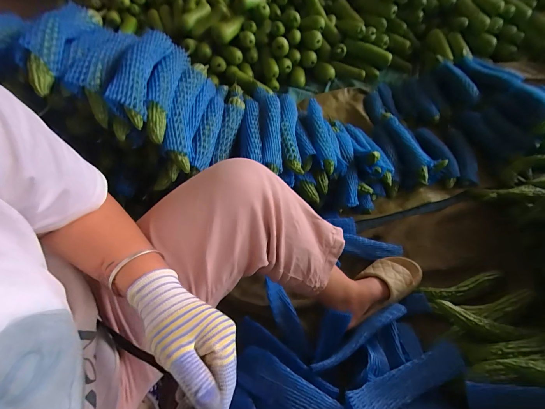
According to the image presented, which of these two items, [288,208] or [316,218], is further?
[316,218]

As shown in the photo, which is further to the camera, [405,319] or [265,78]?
[265,78]

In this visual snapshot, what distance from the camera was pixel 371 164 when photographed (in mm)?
711

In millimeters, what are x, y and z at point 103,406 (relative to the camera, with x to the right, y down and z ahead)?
(-176, 211, 274)

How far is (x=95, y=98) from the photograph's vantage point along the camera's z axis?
1.470 feet

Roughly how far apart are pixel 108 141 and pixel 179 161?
0.509 ft

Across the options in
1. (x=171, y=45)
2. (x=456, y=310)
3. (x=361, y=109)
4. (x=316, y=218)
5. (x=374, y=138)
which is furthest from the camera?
(x=361, y=109)

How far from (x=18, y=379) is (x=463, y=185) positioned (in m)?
0.988

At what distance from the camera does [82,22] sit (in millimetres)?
527

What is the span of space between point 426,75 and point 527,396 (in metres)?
1.056

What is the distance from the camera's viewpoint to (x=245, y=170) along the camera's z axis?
0.360m

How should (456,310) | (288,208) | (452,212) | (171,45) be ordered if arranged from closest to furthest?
(288,208) < (456,310) < (171,45) < (452,212)

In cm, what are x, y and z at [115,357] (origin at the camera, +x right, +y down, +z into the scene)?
(-19.1, 18.7, 32.0)

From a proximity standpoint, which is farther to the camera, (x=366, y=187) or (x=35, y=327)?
(x=366, y=187)

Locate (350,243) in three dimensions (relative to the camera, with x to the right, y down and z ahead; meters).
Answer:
(0.209, 0.104, 0.701)

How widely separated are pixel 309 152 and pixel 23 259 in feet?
1.898

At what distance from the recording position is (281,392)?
0.466 meters

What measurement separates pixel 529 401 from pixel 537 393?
0.055 ft

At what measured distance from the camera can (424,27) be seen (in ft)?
4.141

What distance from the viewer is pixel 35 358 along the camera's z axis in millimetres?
190

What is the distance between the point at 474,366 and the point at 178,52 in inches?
33.80

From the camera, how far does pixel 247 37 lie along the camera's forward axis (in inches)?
42.14

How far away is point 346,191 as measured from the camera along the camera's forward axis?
74.0cm
